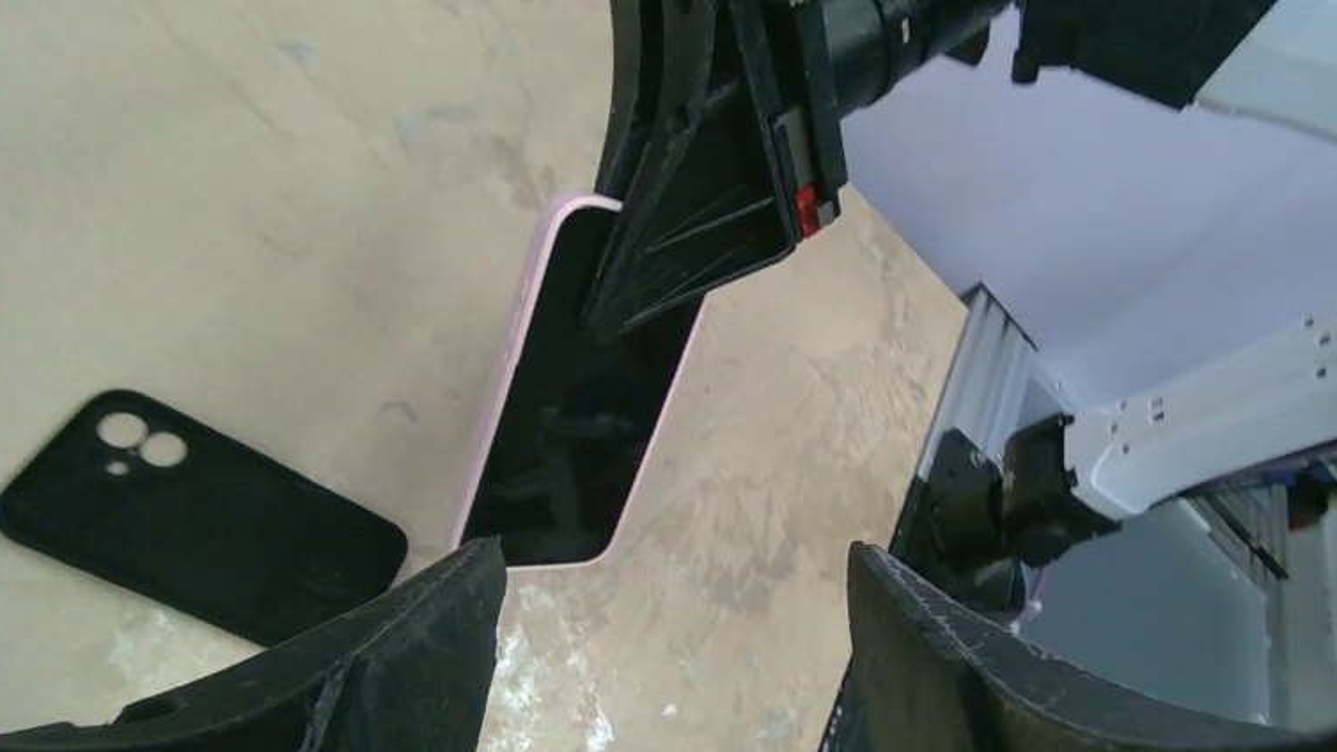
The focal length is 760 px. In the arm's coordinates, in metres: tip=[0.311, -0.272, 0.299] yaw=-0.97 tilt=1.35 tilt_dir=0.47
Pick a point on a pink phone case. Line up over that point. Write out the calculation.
Pink phone case: at (564, 204)
Going straight down, the gripper lands at: (384, 707)
Error right in the image ≈ -0.013 m, after correcting for the viewing angle (in raw pixels, the point is right of the landing spot)
Error up in the image ≈ 0.130 m
Image right, in the arm's axes = (cos(yaw), sin(yaw)) = (cos(-0.97), sin(-0.97)) = (0.565, -0.825)
Image up, in the arm's axes = (-sin(yaw), cos(yaw)) = (0.825, 0.565)
Move = error right × image right + error up × image up = -0.013 × (0.565, -0.825) + 0.130 × (0.825, 0.565) = (0.100, 0.084) m
Target = tip + move = (0.311, -0.272) + (0.100, 0.084) = (0.411, -0.188) m
Length of the move = √(0.100² + 0.084²) = 0.131 m
Lined up before moving (within 0.02 m)? 0.131 ≥ 0.02, so no
